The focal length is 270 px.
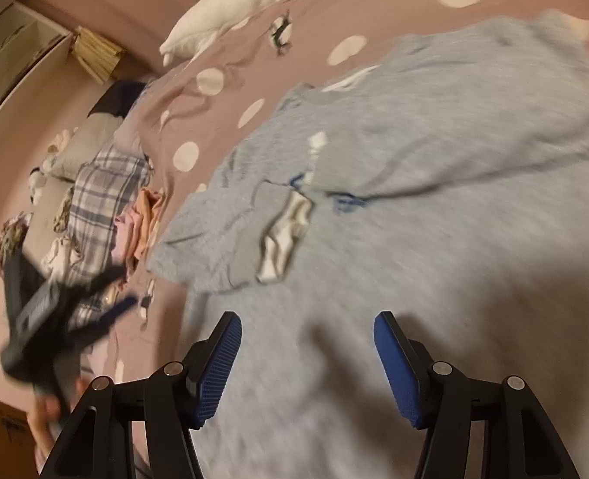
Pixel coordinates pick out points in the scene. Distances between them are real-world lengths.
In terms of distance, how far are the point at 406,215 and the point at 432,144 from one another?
47mm

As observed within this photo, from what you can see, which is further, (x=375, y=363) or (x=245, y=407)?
(x=245, y=407)

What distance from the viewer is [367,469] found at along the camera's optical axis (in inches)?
3.71

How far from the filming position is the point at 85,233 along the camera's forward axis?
0.719 meters

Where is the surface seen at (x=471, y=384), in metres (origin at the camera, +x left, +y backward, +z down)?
(-0.057, -0.064, 0.047)

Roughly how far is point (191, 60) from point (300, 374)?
2.320ft

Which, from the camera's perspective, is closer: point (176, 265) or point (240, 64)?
point (176, 265)

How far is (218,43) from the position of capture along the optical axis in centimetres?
47.2

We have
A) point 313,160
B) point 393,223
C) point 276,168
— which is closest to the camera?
point 393,223

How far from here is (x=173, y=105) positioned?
549mm

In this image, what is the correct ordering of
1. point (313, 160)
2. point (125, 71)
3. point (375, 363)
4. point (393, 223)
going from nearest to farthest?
1. point (375, 363)
2. point (393, 223)
3. point (313, 160)
4. point (125, 71)

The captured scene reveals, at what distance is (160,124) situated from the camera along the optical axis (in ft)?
1.951

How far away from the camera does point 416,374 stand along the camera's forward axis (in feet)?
0.226

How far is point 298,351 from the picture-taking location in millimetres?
157

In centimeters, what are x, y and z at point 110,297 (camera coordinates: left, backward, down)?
(53.6, -62.7, 16.1)

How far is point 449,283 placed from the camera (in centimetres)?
11.6

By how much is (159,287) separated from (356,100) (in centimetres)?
37.7

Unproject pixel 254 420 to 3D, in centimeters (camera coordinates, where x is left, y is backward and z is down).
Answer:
(3.0, -15.2, 12.4)

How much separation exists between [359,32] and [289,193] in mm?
295

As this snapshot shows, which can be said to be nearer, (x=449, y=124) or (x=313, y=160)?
(x=449, y=124)

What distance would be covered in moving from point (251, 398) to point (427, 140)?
8.16 inches

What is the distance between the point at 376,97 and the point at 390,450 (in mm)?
263

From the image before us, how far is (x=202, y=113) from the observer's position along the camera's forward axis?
0.526 metres
